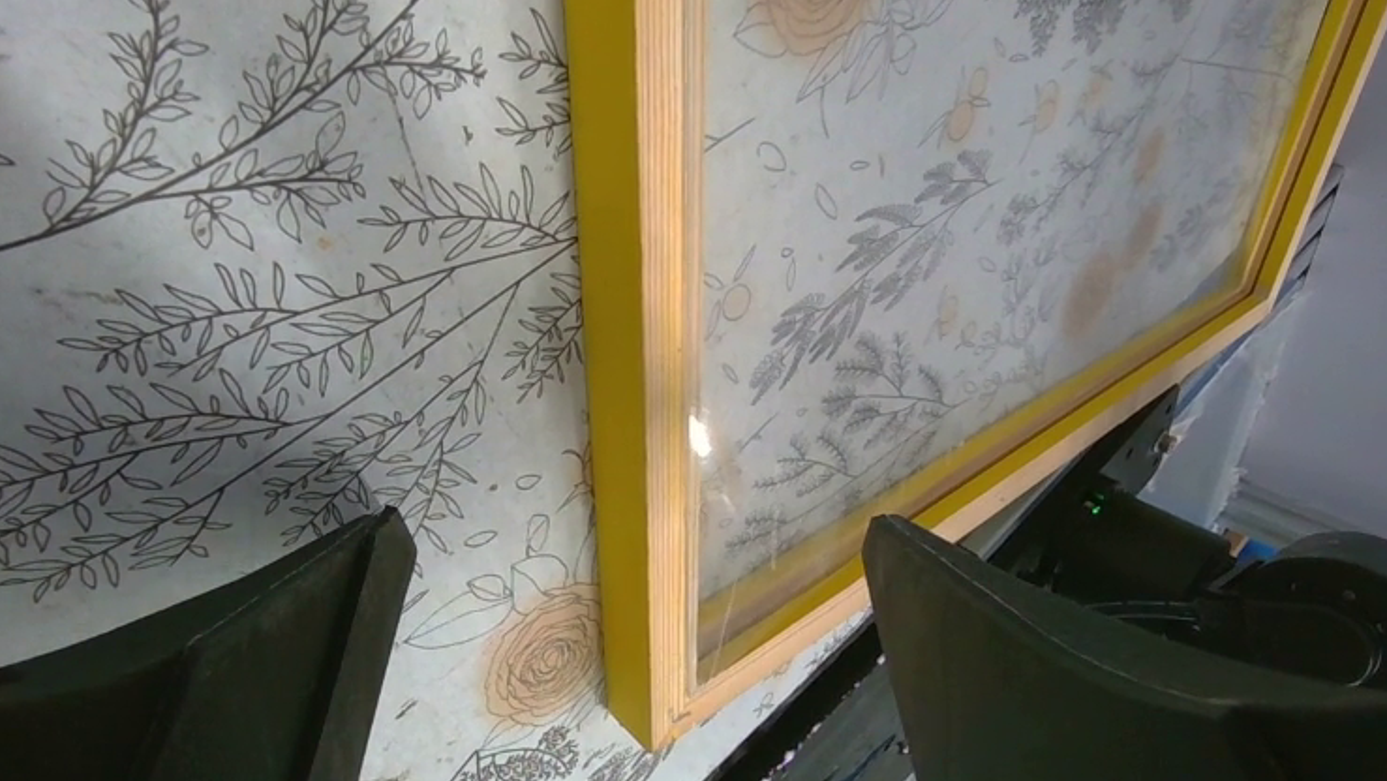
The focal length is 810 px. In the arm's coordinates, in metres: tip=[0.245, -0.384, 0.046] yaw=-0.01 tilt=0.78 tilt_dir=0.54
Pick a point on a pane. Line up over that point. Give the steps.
Pane: pixel (991, 126)
Going straight down, the gripper lands at: (536, 454)
Gap right in the image ≈ 0.155 m
Gap up in the image ≈ 0.053 m
Image right, in the arm's axes = (cos(yaw), sin(yaw)) = (cos(-0.01), sin(-0.01)) = (1.000, -0.010)
Image up, in the arm's axes = (-sin(yaw), cos(yaw)) = (0.010, 1.000)
Move = gap right × image right + gap up × image up = 0.155 × (1.000, -0.010) + 0.053 × (0.010, 1.000) = (0.156, 0.051) m
New position = tip + move = (0.245, -0.384) + (0.156, 0.051) = (0.401, -0.333) m
Length of the move = √(0.156² + 0.051²) = 0.164 m
Already lined up (within 0.02 m)? 0.164 ≥ 0.02, so no
